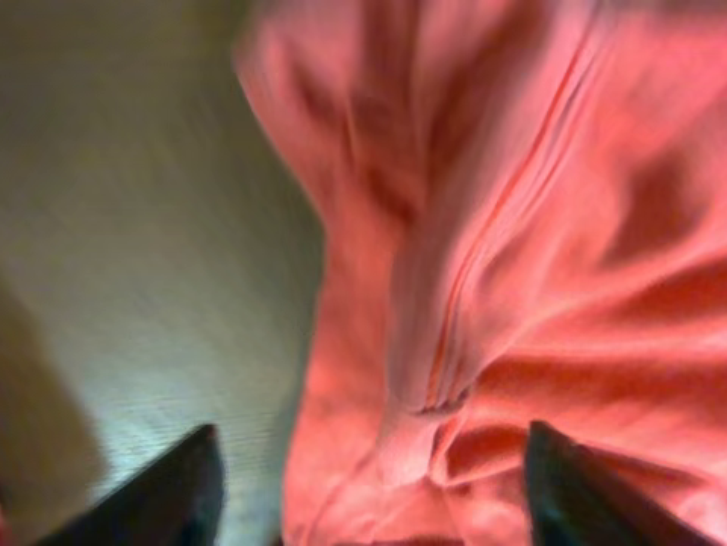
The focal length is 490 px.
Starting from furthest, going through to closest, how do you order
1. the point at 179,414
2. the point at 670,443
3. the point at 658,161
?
the point at 179,414
the point at 670,443
the point at 658,161

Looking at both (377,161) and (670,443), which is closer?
(377,161)

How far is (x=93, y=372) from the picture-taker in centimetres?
17.8

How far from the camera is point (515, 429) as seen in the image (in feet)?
0.538

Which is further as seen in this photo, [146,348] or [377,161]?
[146,348]

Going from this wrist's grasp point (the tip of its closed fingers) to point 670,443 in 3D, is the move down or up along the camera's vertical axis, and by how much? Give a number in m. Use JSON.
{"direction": "down", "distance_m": 0.024}

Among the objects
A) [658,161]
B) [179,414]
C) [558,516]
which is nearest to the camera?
[558,516]

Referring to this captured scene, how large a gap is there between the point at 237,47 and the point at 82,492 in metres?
0.174

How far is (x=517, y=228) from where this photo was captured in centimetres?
13.5

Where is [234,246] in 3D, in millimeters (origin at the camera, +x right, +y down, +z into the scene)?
(-43, -9, 164)

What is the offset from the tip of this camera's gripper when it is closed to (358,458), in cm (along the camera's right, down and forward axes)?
(-0.4, 3.1, 7.6)

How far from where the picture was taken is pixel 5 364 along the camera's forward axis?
0.177m

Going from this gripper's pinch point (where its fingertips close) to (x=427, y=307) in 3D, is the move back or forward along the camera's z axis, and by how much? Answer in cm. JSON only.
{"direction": "forward", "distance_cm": 4.3}

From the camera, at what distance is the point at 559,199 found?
136mm

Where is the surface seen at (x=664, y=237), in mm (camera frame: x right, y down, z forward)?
(88, -10, 140)

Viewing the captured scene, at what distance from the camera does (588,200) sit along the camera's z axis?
5.46 inches

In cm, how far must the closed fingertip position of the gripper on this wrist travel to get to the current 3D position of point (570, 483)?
3.7

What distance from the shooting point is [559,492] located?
0.251 feet

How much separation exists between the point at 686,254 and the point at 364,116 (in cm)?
10.3

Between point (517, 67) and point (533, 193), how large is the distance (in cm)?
3.3

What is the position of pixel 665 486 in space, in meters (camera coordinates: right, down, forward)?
(0.107, 0.076, 0.170)

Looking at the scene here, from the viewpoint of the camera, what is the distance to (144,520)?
0.066 metres

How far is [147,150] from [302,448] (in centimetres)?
11.5

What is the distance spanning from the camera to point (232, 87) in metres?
0.150

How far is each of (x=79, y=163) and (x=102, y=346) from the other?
0.063 metres

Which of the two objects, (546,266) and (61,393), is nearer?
(546,266)
